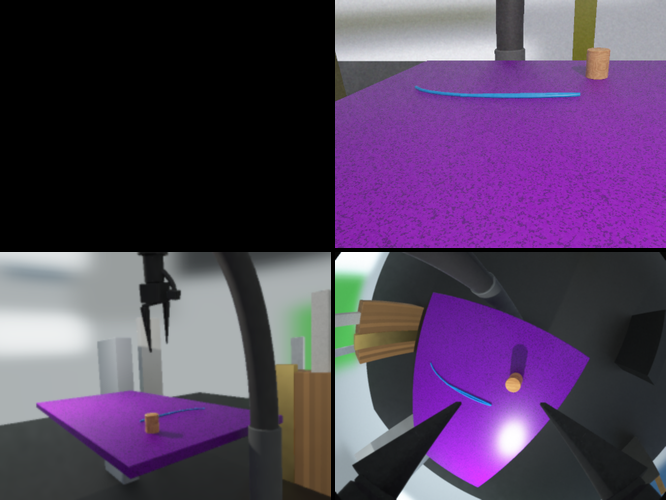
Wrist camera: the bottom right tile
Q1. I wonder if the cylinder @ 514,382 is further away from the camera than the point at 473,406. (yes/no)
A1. No

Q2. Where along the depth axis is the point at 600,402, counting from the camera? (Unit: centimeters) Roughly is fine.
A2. The point at 600,402 sits about 107 cm away.

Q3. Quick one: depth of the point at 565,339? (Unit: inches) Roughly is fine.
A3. The camera is 41 in from the point at 565,339.

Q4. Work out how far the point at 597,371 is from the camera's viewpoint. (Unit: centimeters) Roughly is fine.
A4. Roughly 101 cm.

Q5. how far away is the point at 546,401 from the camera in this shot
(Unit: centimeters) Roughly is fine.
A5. Depth: 39 cm.

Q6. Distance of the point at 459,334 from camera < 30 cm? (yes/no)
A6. No

